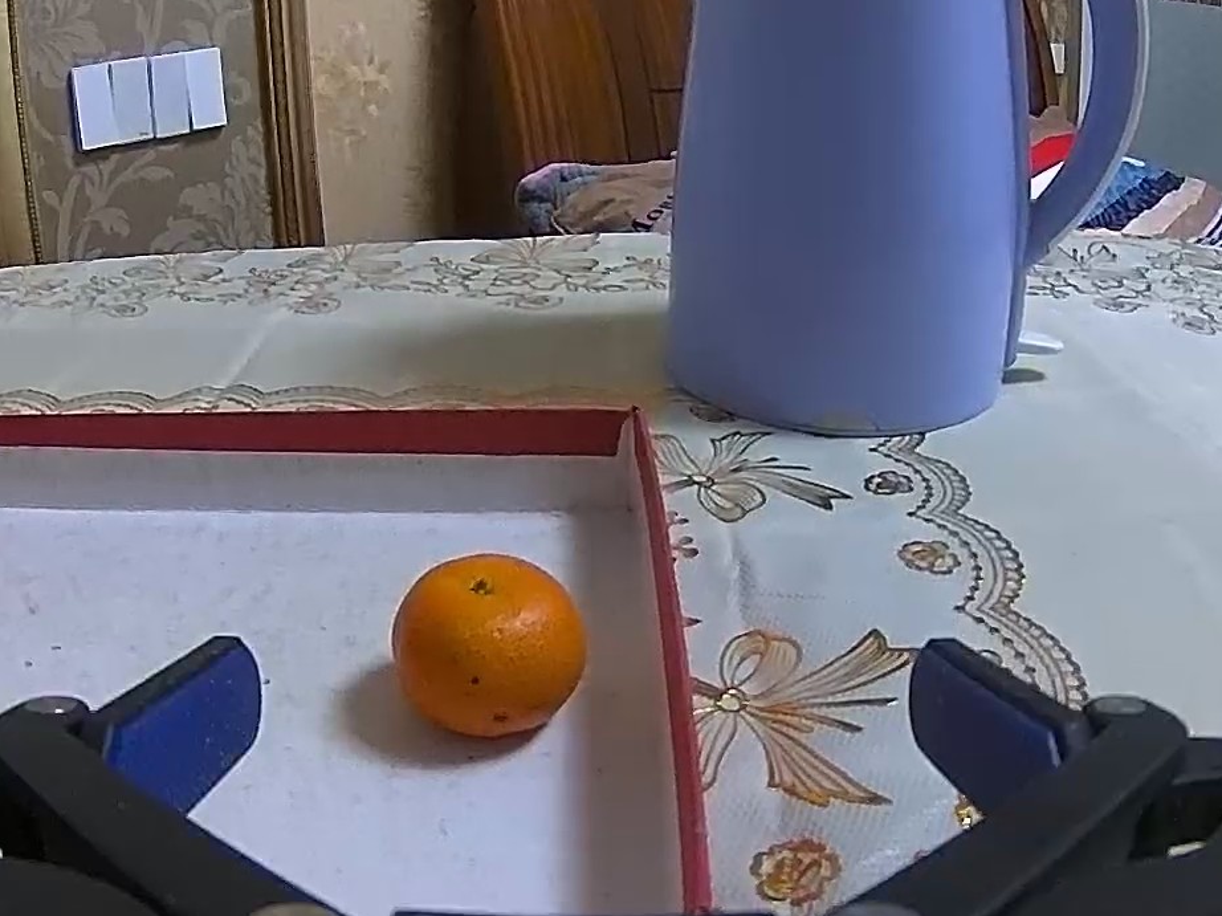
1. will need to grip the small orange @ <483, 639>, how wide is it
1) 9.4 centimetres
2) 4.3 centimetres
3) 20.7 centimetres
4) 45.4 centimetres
2
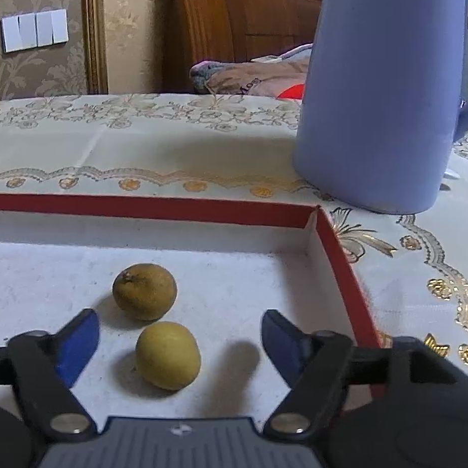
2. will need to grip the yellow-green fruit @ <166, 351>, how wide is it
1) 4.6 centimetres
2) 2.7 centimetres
2
